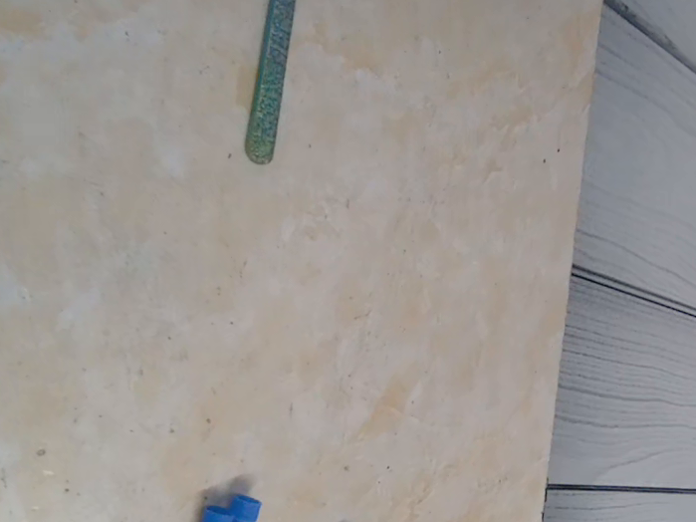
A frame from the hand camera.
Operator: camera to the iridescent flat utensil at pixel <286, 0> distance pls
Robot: 35.4 cm
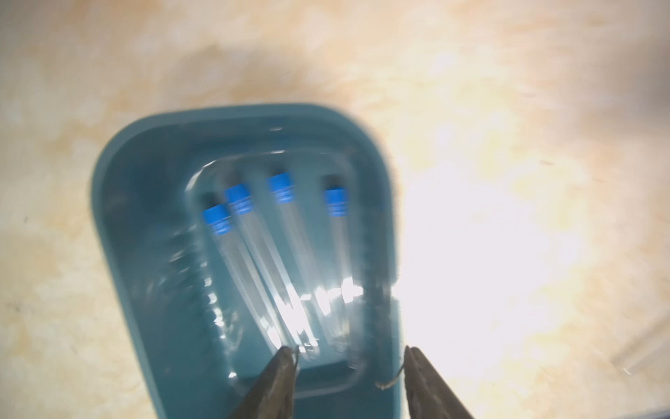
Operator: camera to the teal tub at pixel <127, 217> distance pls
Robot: 13.3 cm
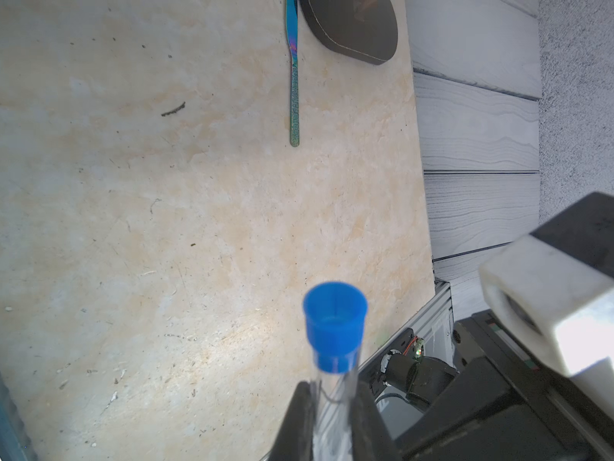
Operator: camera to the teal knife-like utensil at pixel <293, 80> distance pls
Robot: 38.3 cm
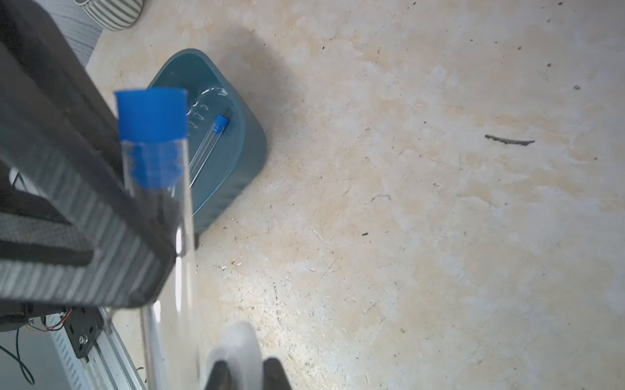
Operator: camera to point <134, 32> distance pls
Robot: 47.1 cm
